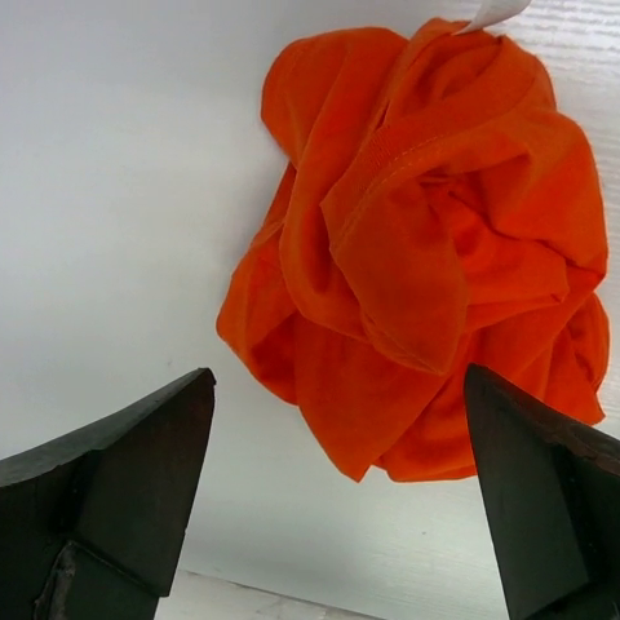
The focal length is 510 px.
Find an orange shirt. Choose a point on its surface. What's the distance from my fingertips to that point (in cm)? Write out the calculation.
Where the fingertips would meet: pixel (338, 379), depth: about 14.9 cm
Orange shirt: pixel (432, 246), depth: about 17.9 cm
Ahead = object depth - fingertip depth = 17.9 - 14.9 = 3.0 cm
Right of the fingertips: about 3.2 cm
Down from the fingertips: about -4.3 cm
Straight-line distance = sqrt(ahead^2 + right^2 + down^2) = sqrt(3.0^2 + 3.2^2 + (-4.3)^2) = 6.1 cm
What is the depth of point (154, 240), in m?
0.32
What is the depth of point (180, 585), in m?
0.42
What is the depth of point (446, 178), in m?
0.21
